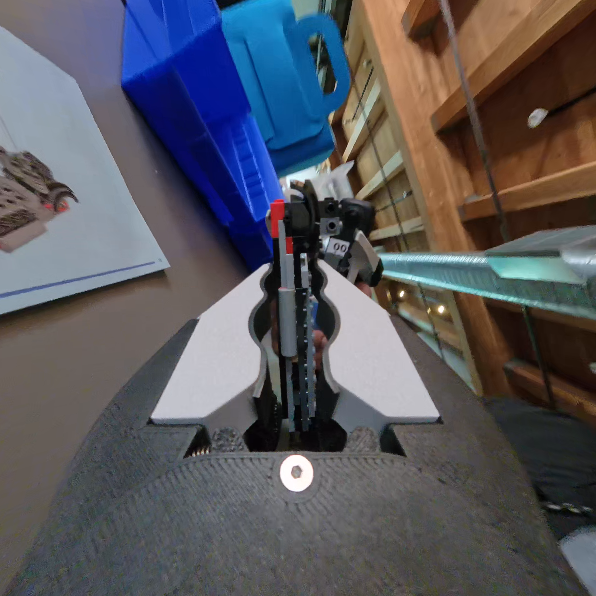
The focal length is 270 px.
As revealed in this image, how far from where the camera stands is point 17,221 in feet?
0.32

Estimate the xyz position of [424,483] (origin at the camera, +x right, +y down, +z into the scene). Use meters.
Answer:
(0.023, 0.034, 0.050)

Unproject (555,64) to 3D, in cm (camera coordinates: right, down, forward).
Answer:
(214.6, -194.3, 221.0)

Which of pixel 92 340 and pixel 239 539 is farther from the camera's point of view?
pixel 92 340

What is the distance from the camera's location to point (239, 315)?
95 mm

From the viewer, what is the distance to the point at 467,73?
9.921 ft

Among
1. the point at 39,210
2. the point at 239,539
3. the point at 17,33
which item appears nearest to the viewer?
the point at 239,539

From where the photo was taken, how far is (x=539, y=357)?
111.80 inches

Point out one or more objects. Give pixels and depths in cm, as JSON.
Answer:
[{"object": "open instruction booklet", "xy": [62, 215], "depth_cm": 11.7}, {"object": "metal duct", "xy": [494, 277], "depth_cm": 245.5}, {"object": "brown table", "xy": [46, 387], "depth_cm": 8.9}, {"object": "lego model", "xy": [287, 319], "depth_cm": 12.2}]

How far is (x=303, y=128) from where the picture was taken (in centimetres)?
59.1

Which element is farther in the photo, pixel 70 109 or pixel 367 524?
pixel 70 109

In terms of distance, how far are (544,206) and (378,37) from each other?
288.3cm

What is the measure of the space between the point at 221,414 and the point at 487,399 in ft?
1.60

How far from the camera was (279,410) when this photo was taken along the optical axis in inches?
5.36

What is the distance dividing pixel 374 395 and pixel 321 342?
17.8cm

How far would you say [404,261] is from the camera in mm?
4488

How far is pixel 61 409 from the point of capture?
3.60 inches

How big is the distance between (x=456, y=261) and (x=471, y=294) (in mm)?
1295
